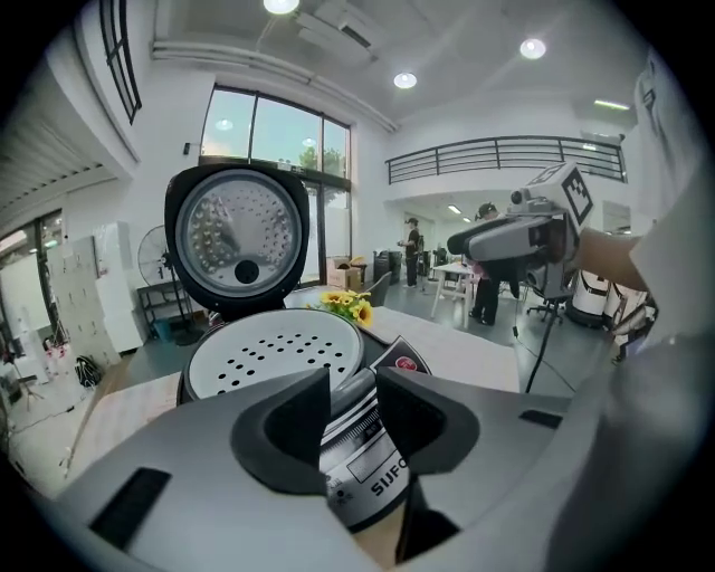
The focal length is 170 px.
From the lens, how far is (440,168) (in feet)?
11.999

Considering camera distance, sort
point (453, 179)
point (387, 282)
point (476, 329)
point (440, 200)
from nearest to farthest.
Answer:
point (387, 282) → point (476, 329) → point (453, 179) → point (440, 200)

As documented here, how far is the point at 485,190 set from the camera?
3081mm

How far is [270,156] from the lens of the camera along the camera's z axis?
2.737m

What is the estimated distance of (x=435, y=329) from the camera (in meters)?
0.629

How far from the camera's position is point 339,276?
3790 millimetres

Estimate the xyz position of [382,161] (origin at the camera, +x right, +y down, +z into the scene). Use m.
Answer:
(0.899, -3.910, 4.512)

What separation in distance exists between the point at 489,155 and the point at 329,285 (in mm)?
5106

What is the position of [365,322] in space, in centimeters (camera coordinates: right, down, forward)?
(3.9, 11.4, 53.2)

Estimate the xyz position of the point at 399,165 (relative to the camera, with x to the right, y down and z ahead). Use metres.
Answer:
(1.400, -3.719, 4.444)

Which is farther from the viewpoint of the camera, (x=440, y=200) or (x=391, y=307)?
(x=440, y=200)

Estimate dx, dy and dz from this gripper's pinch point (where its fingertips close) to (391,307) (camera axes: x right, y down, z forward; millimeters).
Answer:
(652, 315, 2782)

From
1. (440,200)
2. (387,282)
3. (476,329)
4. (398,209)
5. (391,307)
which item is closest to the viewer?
(387,282)

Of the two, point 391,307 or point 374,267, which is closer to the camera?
point 391,307

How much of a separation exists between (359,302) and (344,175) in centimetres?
474.5

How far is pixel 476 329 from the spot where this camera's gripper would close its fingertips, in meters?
2.563

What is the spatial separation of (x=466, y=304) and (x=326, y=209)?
3640 mm

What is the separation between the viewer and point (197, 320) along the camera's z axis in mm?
2169

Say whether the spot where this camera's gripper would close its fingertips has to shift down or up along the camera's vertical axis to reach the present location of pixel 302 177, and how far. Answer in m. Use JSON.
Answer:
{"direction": "up", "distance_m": 2.482}

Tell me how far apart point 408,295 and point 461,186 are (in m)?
3.115

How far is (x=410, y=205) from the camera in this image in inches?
211.83

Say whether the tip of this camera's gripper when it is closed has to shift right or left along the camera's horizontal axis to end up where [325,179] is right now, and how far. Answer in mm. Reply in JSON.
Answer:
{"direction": "left", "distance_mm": 688}

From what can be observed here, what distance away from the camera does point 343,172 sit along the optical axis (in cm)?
408.8

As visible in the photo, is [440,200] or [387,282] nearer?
[387,282]

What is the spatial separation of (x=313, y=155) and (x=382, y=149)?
2446mm

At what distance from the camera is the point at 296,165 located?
3108 mm

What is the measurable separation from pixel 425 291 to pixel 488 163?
11.510ft
